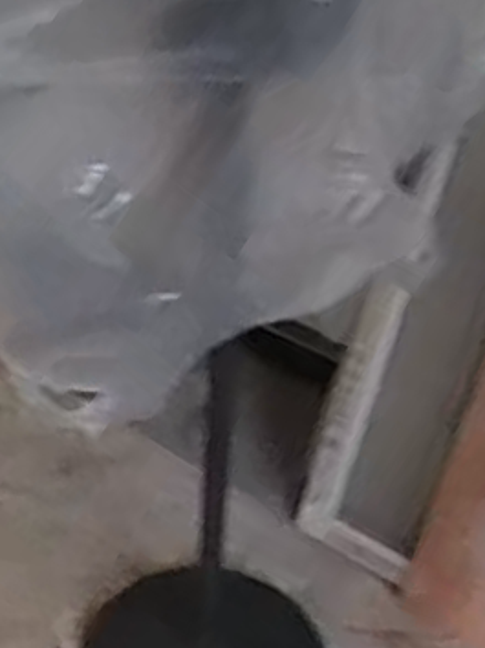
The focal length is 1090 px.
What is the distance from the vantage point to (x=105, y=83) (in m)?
1.11

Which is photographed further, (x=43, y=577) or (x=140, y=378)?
(x=43, y=577)

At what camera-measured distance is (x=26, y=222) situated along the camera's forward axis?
116.5 cm

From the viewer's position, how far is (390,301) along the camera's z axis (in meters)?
1.65

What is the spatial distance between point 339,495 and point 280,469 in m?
0.12

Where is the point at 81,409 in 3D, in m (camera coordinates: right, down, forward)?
(-0.190, 0.100, 1.266)

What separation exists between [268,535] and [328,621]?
178mm

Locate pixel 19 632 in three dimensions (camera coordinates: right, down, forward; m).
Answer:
(-0.342, 0.475, 1.636)

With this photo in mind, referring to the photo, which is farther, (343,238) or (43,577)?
(43,577)

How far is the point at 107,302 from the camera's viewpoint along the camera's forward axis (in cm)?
118.9

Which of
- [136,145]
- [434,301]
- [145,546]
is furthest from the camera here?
[145,546]

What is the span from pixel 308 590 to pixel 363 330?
0.42 m

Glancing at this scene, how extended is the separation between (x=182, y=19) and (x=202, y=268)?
0.28m

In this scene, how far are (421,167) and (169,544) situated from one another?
0.75 metres

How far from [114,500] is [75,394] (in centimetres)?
65.7

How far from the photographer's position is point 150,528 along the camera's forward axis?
1843 millimetres

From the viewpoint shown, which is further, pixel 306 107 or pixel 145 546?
pixel 145 546

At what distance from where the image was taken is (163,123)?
1120 mm

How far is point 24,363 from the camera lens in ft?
4.05

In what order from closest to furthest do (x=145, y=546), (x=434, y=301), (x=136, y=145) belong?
(x=136, y=145), (x=434, y=301), (x=145, y=546)

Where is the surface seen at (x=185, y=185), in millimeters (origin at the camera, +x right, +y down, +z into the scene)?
(-60, -145, 1147)

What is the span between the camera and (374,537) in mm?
1761

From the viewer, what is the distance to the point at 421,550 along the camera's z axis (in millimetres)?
1747
